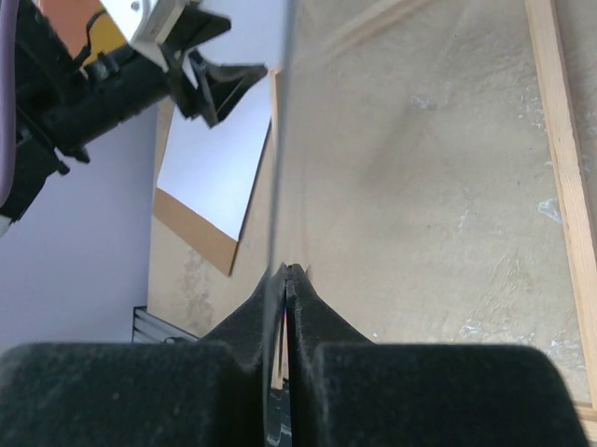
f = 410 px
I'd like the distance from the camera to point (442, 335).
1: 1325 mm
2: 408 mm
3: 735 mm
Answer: 2: 408 mm
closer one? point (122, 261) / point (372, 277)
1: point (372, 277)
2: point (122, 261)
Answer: 1: point (372, 277)
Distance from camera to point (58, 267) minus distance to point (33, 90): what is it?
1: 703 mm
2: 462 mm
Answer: 2: 462 mm
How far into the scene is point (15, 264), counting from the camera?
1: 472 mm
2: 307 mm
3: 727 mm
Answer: 3: 727 mm
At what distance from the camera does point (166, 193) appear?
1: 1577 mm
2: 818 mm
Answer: 2: 818 mm
